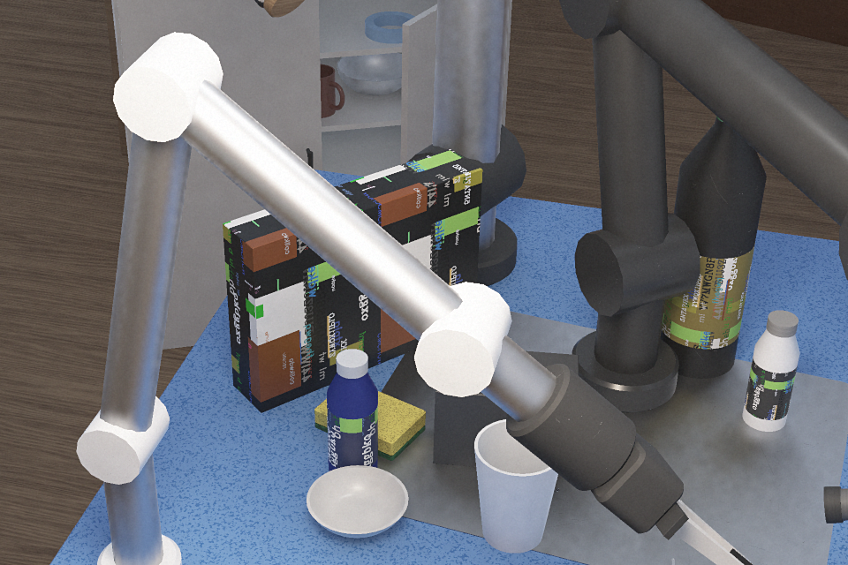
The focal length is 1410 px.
Along the camera's viewing axis, the bottle near <723, 246> is 1.45 m out.
The depth of the cup near <511, 494> is 1.25 m.
The distance between the lens and the box near <316, 303> is 1.45 m.
From where the picture was taken, the spot at pixel <457, 362> is about 0.95 m away.
The distance from the camera to the spot at pixel <520, 494> comes out to 1.25 m.
